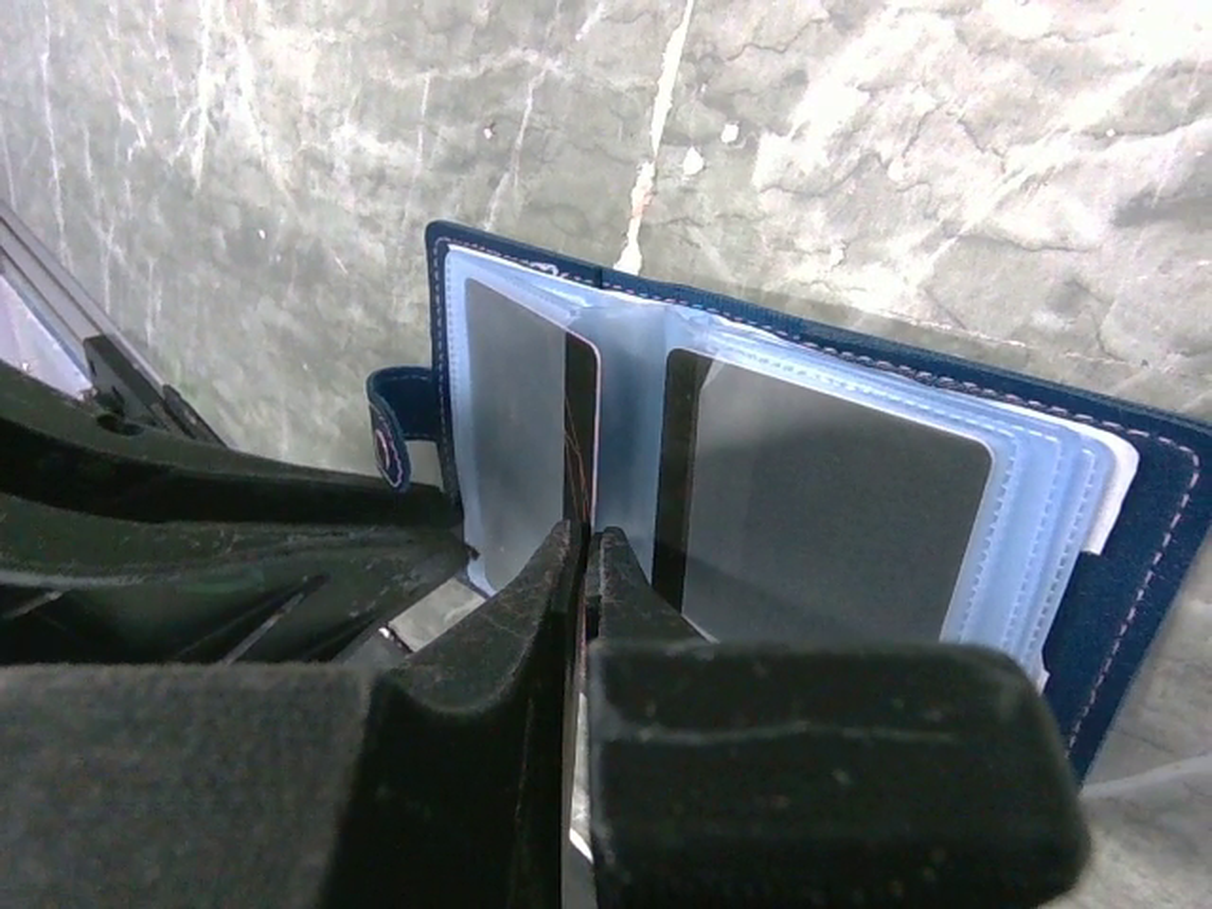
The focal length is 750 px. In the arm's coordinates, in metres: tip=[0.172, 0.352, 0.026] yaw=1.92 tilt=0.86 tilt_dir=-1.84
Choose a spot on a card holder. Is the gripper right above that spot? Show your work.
Card holder: at (1137, 512)
Where the gripper would land: (618, 526)
Gap right in the picture ~ 0.083 m
Gap up in the picture ~ 0.032 m
Picture right, in the arm's axes = (cos(yaw), sin(yaw)) = (cos(1.92), sin(1.92)) = (-0.342, 0.940)
Picture up, in the arm's axes = (-sin(yaw), cos(yaw)) = (-0.940, -0.342)
Move = gap right * picture right + gap up * picture up = 0.083 * (-0.342, 0.940) + 0.032 * (-0.940, -0.342) = (-0.058, 0.067) m
New position = tip + move = (0.172, 0.352) + (-0.058, 0.067) = (0.114, 0.419) m
Distance to move = sqrt((-0.058)**2 + 0.067**2) = 0.089 m
Lined up (within 0.02 m)? 0.089 >= 0.02, so no
